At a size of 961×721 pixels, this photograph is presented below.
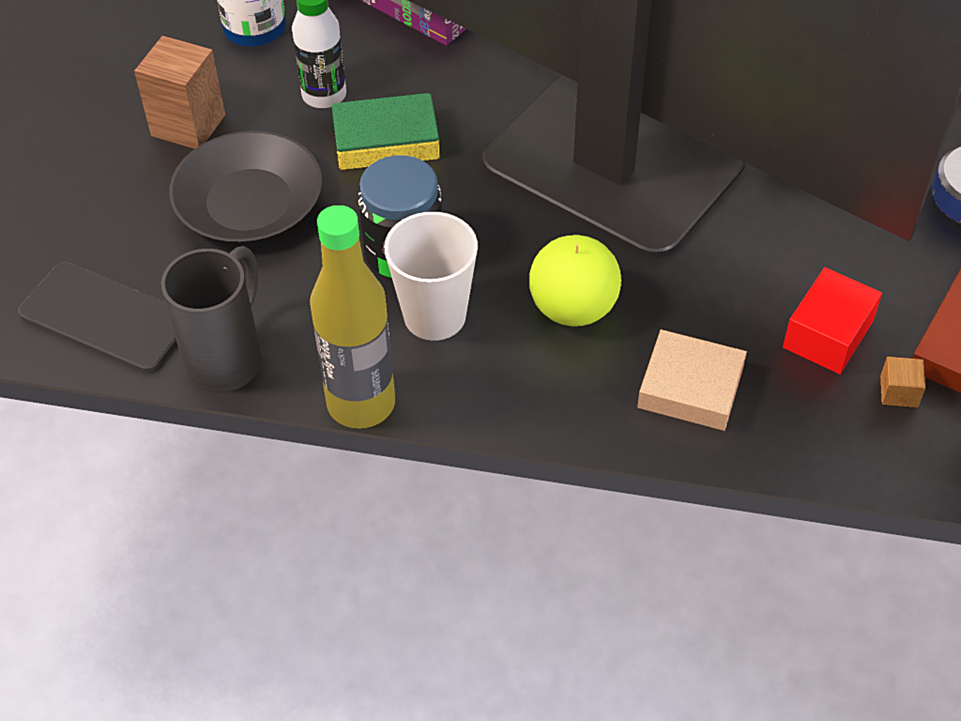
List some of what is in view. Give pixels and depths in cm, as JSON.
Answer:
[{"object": "block", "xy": [180, 92], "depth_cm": 142.2}, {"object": "box", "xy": [692, 379], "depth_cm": 127.2}]

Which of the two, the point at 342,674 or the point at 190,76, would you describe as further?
the point at 342,674

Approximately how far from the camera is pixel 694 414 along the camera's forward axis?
1.265 metres

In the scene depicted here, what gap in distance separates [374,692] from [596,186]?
93.8cm

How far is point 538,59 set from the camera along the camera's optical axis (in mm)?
1422

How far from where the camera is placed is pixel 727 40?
125.6cm

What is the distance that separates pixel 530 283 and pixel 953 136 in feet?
1.585

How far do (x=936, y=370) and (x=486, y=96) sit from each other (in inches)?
21.00

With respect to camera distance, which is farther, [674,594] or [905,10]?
[674,594]

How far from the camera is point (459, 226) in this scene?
1.293m

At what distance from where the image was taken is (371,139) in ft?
4.734

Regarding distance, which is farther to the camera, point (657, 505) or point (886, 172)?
point (657, 505)

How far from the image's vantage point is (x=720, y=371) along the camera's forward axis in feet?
4.189

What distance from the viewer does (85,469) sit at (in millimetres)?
2303

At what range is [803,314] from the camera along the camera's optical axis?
1.292 metres

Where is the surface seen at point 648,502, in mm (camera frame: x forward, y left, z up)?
(2255, -256, -216)

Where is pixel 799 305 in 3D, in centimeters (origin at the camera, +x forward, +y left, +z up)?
(129.9, -27.9, 4.8)

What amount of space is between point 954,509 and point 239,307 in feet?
2.010
